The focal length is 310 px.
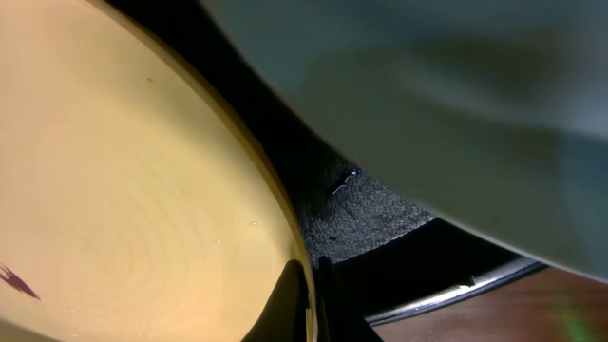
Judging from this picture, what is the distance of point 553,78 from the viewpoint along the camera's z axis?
71mm

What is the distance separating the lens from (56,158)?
0.322 feet

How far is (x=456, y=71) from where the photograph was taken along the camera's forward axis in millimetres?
71

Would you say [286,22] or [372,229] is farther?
[372,229]

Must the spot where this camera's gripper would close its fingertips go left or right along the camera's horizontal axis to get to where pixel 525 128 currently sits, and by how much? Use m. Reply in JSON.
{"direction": "right", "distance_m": 0.057}

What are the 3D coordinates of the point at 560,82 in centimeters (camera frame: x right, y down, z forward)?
(6.0, -2.0, 7.1)

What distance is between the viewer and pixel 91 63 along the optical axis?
0.079m

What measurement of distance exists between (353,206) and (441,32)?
0.056 m

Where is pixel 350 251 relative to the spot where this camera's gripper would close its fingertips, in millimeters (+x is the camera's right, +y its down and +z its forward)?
(18, -5, 20)

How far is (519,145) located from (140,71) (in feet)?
0.327

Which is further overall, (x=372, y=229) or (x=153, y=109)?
(x=372, y=229)

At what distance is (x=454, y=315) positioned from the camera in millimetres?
131

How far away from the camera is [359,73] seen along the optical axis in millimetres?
74

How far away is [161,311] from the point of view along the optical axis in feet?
0.438

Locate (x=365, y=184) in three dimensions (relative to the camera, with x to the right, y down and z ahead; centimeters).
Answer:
(2.0, 0.5, 9.5)

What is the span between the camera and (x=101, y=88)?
83 mm

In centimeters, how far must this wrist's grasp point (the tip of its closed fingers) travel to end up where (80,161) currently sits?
8.0

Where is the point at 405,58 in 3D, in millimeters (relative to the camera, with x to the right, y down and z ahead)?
(24, -26, 71)

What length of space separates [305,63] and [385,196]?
48 mm

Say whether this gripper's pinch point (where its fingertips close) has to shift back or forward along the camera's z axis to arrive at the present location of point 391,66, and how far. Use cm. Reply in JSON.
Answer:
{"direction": "back", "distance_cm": 2.3}

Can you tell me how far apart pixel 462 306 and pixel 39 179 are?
166mm

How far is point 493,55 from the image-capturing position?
2.75 inches

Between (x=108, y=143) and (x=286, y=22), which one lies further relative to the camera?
(x=108, y=143)

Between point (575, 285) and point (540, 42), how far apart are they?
0.310 feet
